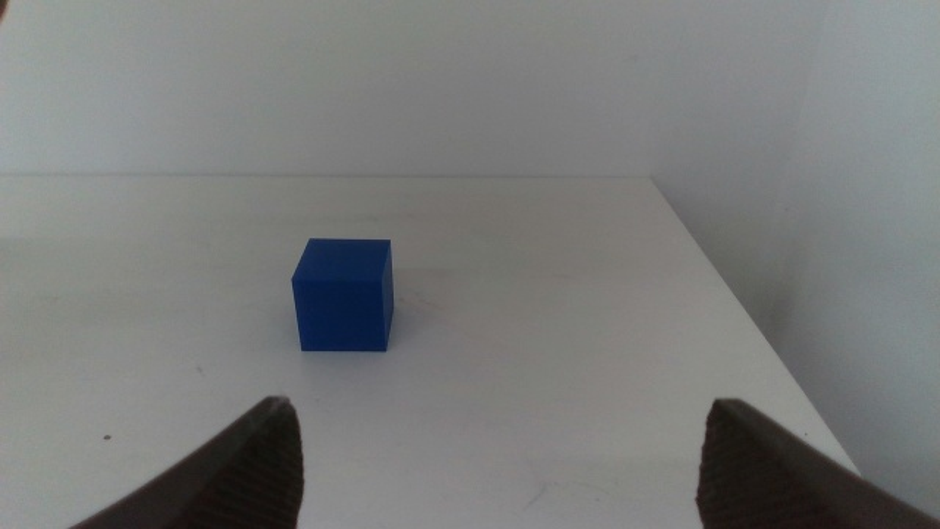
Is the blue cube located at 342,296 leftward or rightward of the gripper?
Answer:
Left.
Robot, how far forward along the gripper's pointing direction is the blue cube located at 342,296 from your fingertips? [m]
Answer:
0.255 meters.
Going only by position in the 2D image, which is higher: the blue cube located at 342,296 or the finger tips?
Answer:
The blue cube located at 342,296.
